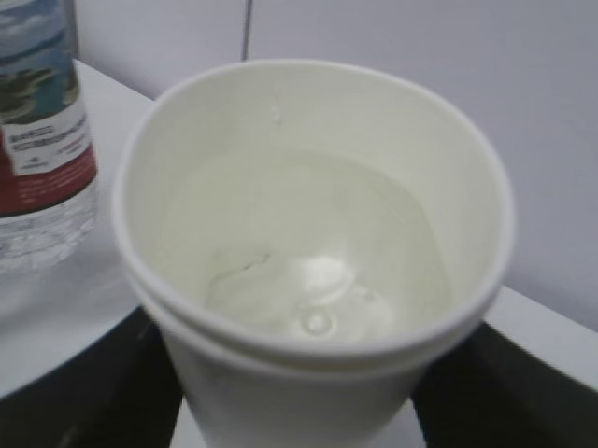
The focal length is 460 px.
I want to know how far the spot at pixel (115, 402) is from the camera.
2.7in
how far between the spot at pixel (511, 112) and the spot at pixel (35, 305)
13.1in
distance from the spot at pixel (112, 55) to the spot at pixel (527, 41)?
19.4in
